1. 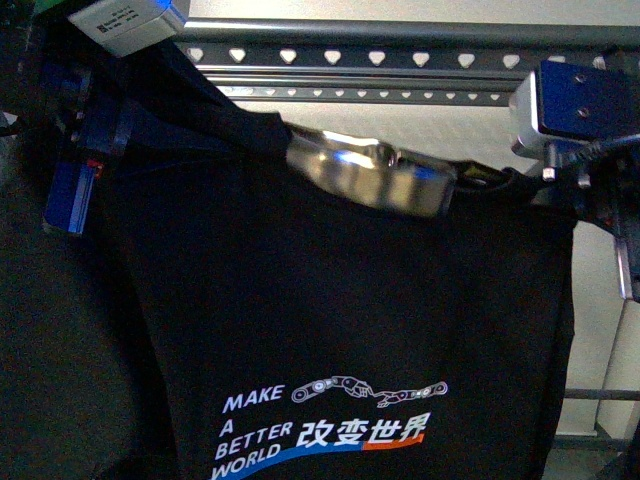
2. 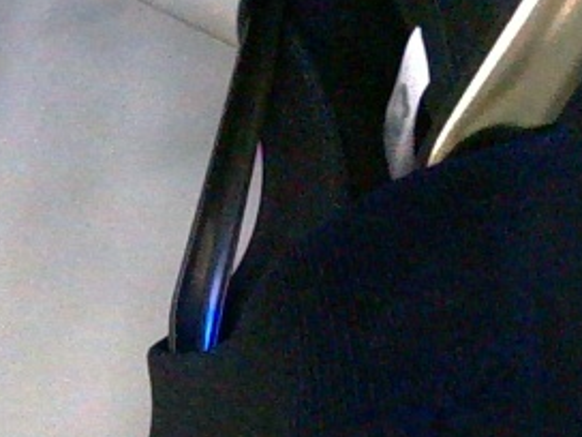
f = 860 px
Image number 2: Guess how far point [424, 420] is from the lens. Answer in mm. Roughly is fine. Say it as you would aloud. Seventy-seven millimetres
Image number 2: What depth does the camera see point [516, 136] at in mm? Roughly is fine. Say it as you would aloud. Ninety-seven millimetres
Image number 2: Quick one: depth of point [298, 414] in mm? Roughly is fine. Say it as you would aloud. Eighty-three millimetres
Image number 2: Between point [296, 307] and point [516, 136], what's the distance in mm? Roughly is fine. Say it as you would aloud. Thirty-one millimetres
